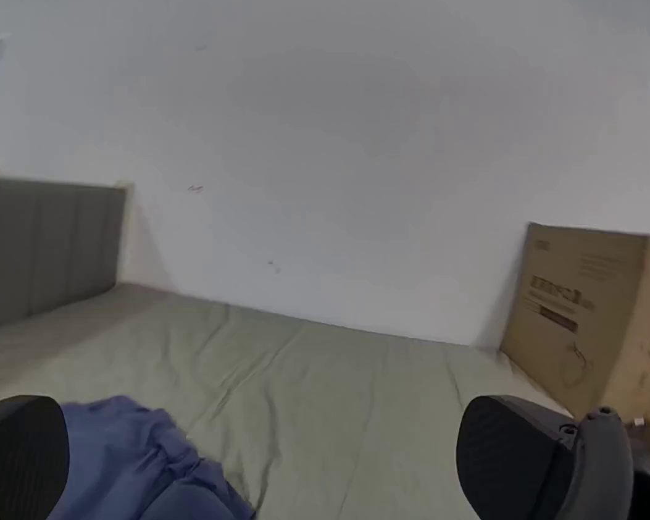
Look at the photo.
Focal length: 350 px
Find the depth of pixel (394, 149). Roughly is fine. Reply in plain English.
Answer:
Roughly 1168 mm from the viewpoint.
how far between pixel (489, 64) and pixel (394, 149)
Roughly is fine. Reply in plain English.
Answer:
534 mm
is pixel (489, 64) nearer to camera compared to pixel (120, 501)
Answer:
no
300 mm — is pixel (168, 377) closer than that to the camera?
Answer:
no
Where along the depth axis is pixel (194, 225), counting from the camera? Roughly is fine. Reply in plain English.
Answer:
1184 mm from the camera.
